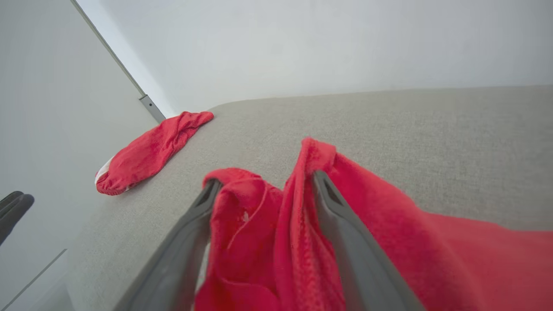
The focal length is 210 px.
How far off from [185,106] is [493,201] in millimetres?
1083

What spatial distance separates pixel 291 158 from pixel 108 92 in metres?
0.992

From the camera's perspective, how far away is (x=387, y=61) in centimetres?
43.2

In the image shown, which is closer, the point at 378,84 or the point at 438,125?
the point at 438,125

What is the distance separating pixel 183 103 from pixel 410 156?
40.10 inches

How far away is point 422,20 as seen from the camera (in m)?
0.359

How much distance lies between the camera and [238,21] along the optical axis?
1.798ft

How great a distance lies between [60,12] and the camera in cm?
72.8

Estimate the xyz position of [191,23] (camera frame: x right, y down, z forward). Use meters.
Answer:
(-0.262, -0.403, 0.642)

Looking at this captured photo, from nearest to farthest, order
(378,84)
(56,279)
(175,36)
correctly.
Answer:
(378,84)
(175,36)
(56,279)

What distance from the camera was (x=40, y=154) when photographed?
0.724 m

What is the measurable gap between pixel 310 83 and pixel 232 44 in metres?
0.258

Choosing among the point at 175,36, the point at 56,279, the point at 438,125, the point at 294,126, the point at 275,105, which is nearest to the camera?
the point at 438,125

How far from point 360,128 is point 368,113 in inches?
1.43

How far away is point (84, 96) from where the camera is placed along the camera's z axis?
0.813 metres

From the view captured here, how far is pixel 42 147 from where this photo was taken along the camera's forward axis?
727 mm

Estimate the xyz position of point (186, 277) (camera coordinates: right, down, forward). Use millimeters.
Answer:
(-28, 38, 65)

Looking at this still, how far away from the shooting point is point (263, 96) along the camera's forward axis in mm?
680

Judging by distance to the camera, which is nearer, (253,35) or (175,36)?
(253,35)

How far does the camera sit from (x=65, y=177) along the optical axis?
78.6cm

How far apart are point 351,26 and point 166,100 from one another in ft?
3.233

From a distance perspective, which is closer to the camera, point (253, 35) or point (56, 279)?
point (253, 35)

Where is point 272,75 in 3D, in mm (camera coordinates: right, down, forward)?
(-12, -226, 607)
